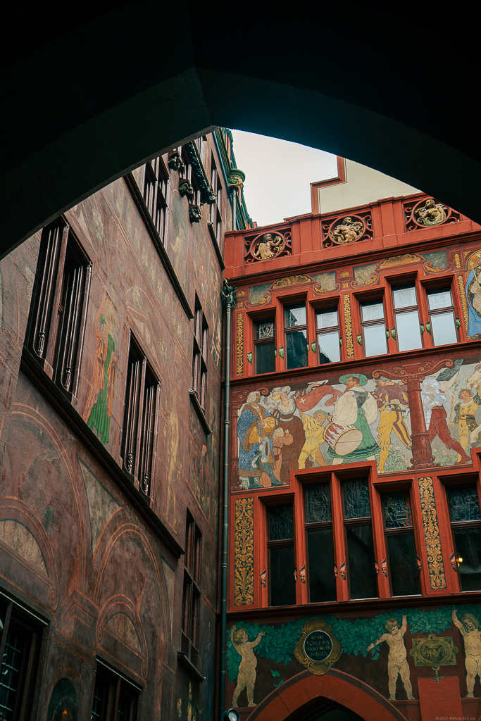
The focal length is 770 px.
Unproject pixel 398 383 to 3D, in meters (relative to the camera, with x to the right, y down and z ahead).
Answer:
(2.63, 0.38, 12.78)

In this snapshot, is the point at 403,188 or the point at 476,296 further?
the point at 403,188

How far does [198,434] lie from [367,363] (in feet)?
10.9

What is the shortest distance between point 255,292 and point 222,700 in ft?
23.8

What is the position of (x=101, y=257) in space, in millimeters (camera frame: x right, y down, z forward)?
(-1420, -1051, 7852)

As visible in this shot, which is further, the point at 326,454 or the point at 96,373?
the point at 326,454

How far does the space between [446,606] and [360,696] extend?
1.69m

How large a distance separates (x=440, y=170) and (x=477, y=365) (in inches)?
415

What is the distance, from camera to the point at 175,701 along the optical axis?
890 cm

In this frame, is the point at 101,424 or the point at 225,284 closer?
the point at 101,424

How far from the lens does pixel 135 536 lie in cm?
798

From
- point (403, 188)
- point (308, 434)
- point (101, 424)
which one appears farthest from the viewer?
point (403, 188)

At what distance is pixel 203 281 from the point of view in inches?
516

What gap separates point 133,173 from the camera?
934 centimetres

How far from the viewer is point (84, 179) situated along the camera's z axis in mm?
2775

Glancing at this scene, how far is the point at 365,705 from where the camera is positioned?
33.4 feet

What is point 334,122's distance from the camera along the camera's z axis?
8.63 feet

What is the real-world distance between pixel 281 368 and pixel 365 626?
15.4 ft

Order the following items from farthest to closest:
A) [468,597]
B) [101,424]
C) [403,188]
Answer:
[403,188] → [468,597] → [101,424]

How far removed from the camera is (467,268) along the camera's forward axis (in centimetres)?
1352

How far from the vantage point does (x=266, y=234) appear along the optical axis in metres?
15.5

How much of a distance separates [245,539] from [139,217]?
550 cm

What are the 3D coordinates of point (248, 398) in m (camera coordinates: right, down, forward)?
(0.15, 0.66, 13.52)
